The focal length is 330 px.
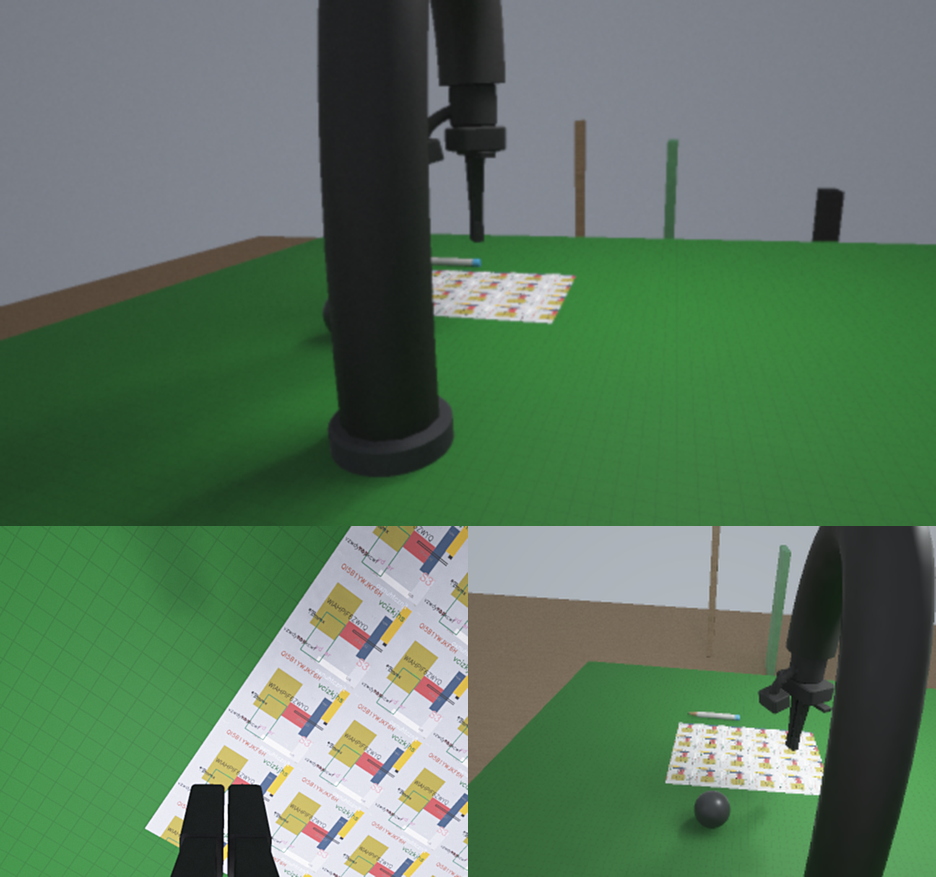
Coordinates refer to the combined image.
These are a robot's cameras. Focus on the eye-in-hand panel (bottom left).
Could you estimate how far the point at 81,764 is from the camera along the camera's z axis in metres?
0.194

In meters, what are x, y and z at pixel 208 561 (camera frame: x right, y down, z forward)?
(-0.013, -0.073, 0.171)

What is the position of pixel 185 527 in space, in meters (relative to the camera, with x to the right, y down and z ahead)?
(-0.025, -0.088, 0.168)

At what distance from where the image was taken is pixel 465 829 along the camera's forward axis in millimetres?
209

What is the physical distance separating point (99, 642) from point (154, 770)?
7.8 centimetres

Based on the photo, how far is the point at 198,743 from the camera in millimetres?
193

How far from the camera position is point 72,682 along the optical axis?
0.183 meters

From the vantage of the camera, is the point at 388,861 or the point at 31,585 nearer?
the point at 31,585

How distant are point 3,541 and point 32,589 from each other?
26mm

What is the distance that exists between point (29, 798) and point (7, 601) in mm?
113

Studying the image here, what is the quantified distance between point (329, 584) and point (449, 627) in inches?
2.80

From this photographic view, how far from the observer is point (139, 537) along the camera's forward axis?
168 millimetres

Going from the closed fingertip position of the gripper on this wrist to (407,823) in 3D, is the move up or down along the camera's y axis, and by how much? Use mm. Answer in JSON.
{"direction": "down", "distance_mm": 47}

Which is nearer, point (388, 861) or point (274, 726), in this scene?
point (274, 726)

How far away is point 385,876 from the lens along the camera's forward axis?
21.5 centimetres

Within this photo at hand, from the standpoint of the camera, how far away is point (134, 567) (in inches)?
6.74

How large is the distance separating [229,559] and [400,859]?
0.210 meters

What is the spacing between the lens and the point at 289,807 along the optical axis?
0.203 m

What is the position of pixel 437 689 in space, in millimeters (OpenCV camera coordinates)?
(115, -7, 189)

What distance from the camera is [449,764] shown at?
0.199m

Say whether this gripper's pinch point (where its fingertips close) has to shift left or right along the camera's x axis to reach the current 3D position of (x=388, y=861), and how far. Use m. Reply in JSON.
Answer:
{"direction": "right", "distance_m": 0.102}

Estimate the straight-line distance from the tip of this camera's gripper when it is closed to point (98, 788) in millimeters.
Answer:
128

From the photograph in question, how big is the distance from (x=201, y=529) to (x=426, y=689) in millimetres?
151

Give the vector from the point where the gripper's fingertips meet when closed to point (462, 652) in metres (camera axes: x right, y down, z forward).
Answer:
(0.129, -0.057, 0.087)
